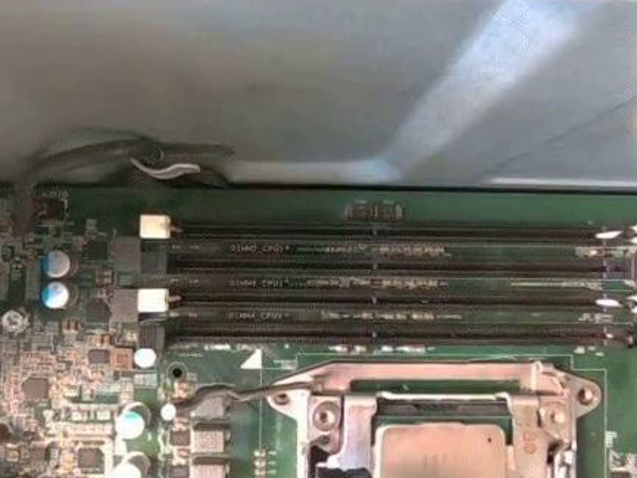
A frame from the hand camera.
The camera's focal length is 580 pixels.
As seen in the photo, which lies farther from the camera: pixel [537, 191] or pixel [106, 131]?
pixel [537, 191]
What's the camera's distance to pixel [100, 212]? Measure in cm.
17.8 cm
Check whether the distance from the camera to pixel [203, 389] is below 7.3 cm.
no
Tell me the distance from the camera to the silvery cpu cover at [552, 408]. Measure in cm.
17.3 cm
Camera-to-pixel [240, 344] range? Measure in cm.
17.7 cm
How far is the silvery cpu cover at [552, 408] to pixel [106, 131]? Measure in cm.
14.6 cm
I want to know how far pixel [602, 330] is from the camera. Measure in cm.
17.8 cm
